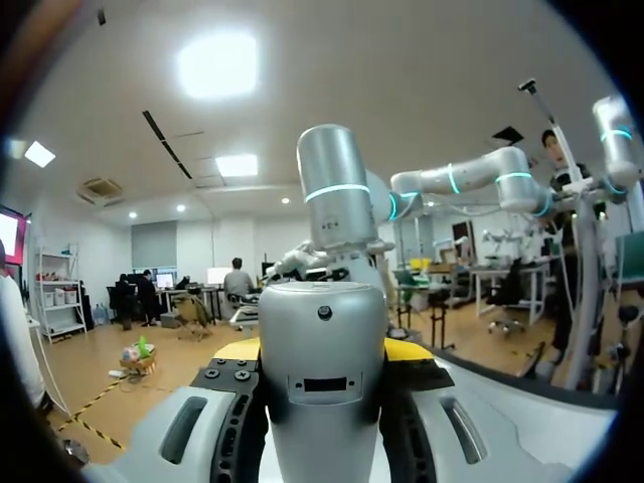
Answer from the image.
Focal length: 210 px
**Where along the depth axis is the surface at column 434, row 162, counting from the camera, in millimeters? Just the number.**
3162

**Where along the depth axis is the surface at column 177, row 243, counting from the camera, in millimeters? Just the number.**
4242

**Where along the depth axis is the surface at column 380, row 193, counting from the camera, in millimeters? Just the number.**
382

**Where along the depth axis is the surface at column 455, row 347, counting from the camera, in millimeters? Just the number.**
1872

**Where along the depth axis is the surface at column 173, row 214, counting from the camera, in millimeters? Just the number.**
4153

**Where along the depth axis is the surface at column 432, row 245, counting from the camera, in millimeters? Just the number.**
4663

